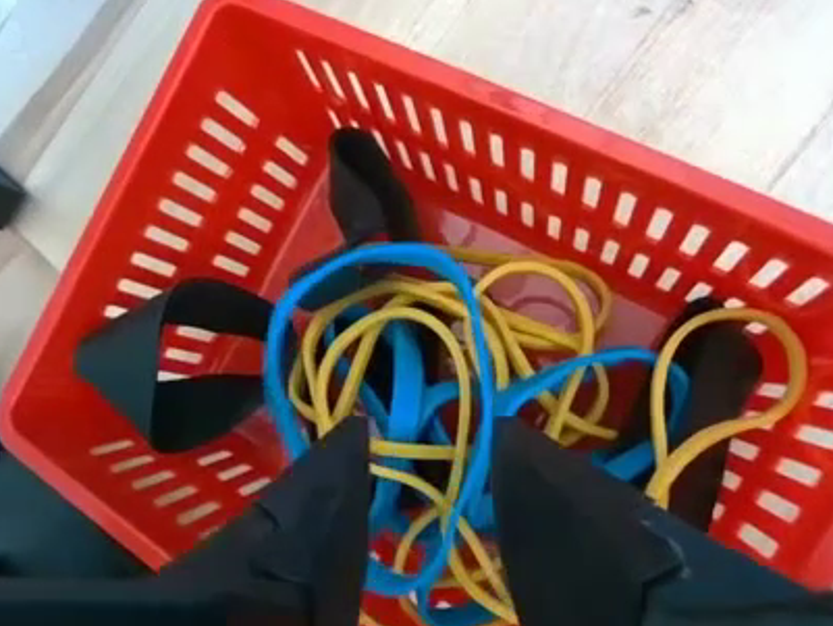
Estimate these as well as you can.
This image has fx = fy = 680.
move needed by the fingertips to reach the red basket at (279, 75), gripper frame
Left 31 mm, up 58 mm, forward 75 mm
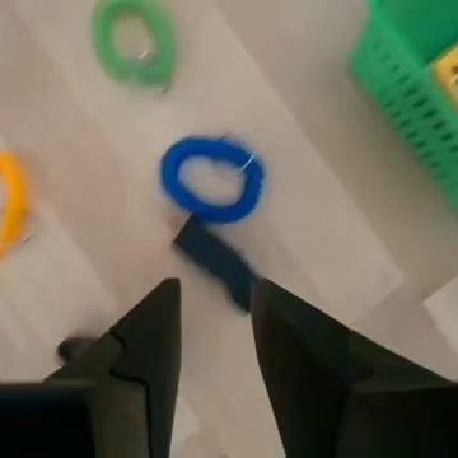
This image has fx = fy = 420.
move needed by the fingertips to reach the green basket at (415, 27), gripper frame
Right 126 mm, up 80 mm, forward 173 mm
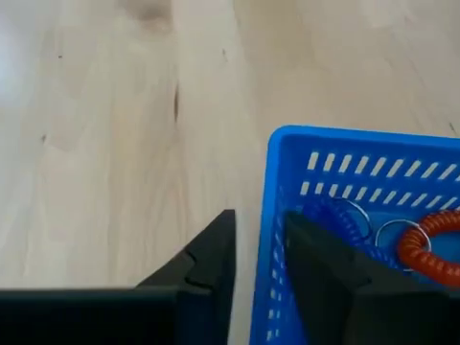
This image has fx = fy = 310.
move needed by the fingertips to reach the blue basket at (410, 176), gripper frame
Right 67 mm, up 5 mm, forward 31 mm
